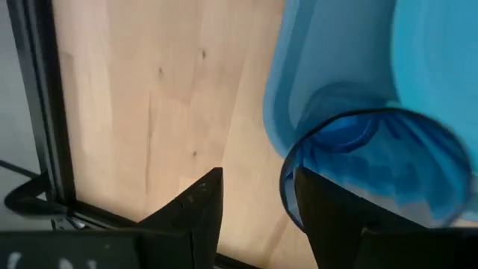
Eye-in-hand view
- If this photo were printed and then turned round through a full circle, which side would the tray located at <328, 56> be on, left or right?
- Right.
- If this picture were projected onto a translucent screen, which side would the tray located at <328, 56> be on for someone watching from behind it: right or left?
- Left.
